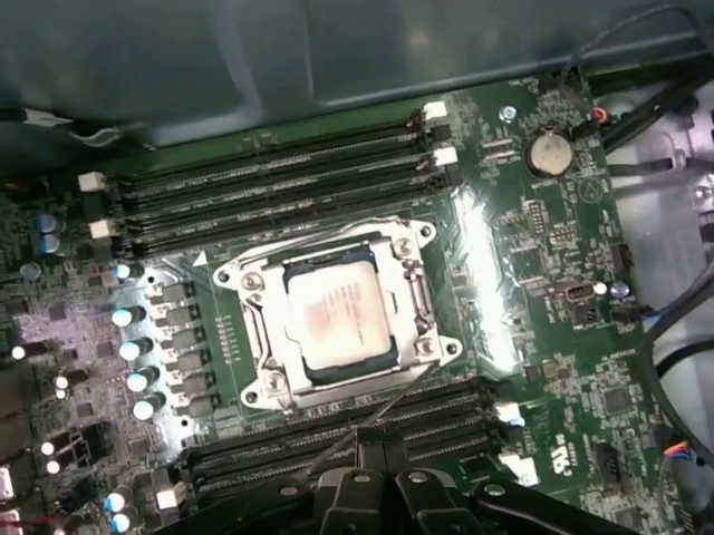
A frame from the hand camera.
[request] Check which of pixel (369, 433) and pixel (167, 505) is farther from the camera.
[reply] pixel (167, 505)
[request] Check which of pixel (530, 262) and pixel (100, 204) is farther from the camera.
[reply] pixel (530, 262)
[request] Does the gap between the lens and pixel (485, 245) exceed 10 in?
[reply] No.
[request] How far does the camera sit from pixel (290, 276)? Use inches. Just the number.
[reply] 7.7
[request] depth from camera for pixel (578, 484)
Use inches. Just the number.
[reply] 8.3
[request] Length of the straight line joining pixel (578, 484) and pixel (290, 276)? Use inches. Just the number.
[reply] 6.7
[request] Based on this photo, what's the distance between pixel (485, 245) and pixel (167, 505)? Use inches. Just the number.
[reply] 7.0
